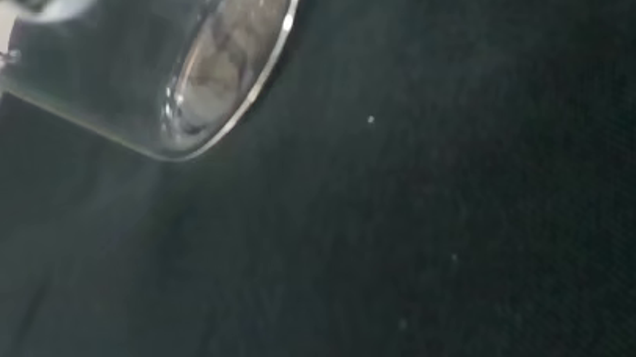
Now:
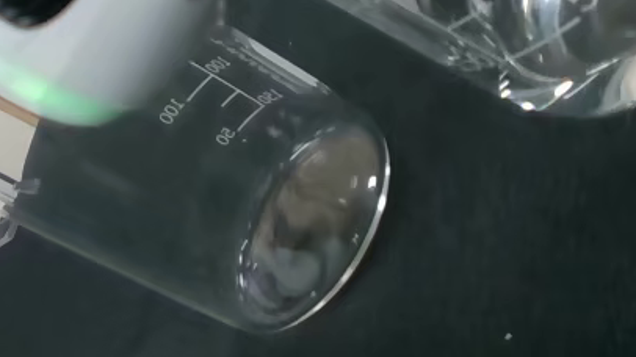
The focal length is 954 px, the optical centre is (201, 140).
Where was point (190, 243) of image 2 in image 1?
[102, 72]
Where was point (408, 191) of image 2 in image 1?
[313, 5]
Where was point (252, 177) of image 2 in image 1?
[171, 7]
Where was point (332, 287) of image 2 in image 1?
[239, 107]
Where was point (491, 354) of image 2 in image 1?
[362, 145]
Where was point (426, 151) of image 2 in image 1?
out of view
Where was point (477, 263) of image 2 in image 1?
[361, 62]
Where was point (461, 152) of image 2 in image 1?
out of view
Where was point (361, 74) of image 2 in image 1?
out of view
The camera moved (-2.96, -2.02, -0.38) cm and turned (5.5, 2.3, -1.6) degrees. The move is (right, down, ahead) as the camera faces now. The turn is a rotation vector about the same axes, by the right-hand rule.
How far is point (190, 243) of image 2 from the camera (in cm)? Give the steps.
Match in image 1: (102, 72)
Lens distortion: small
Corrected for the turn = (102, 72) rotated by (-5.5, -2.3, 1.6) degrees = (64, 160)
Parallax in x = 64 - 190 = -126 px
Pixels from centre = 64 - 201 = -137 px
Depth = (focal length * move right - pixels from centre * move ahead) / parallax = (954 * (-2.96) - (-137) * (-0.38)) / (-126) = (-2823.84 - 52.06) / (-126) = -2875.9 / (-126) = 22.8 cm
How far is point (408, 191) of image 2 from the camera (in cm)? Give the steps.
Match in image 1: (313, 5)
Lens distortion: small
Corrected for the turn = (313, 5) rotated by (-5.5, -2.3, 1.6) degrees = (276, 100)
Parallax in x = 276 - 408 = -132 px
Pixels from centre = 276 - 201 = 75 px
Depth = (focal length * move right - pixels from centre * move ahead) / parallax = (954 * (-2.96) - 75 * (-0.38)) / (-132) = (-2823.84 - (-28.5)) / (-132) = -2795.34 / (-132) = 21.2 cm
